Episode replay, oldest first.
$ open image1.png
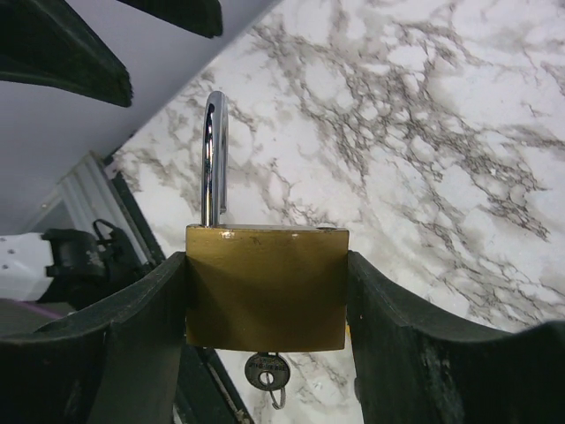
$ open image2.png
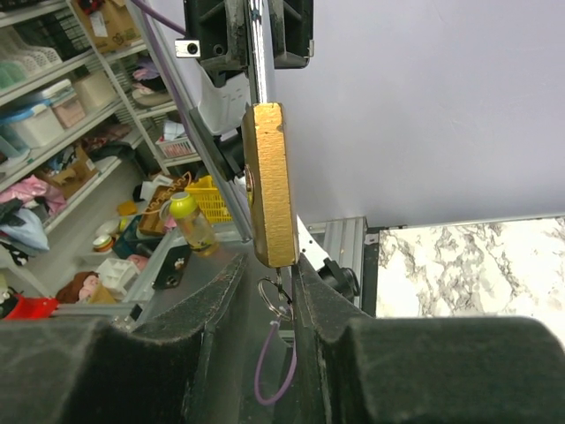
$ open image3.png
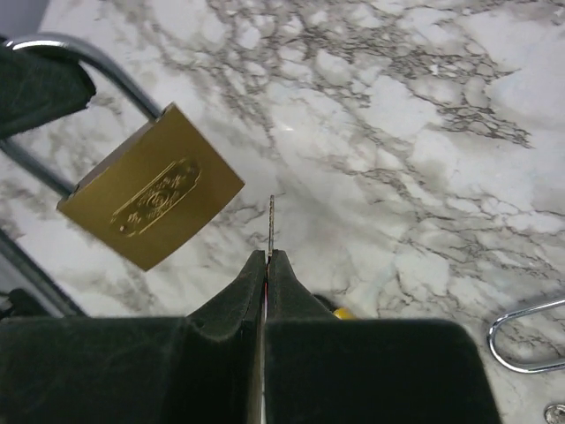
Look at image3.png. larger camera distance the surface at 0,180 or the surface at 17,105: The surface at 0,180
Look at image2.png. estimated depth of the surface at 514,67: 56.2cm
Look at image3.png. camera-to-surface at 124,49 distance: 38.9cm
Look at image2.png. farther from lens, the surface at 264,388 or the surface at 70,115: The surface at 70,115
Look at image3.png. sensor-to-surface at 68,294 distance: 41.9cm
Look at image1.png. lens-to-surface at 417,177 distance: 42.3cm
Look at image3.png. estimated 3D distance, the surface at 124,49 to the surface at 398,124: 31.6cm
